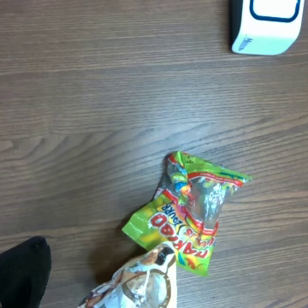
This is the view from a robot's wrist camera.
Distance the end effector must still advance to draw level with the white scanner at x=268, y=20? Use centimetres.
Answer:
approximately 34.5 cm
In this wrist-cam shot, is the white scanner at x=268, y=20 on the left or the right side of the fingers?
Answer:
right
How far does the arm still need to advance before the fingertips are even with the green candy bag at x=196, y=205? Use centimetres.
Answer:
approximately 22.9 cm
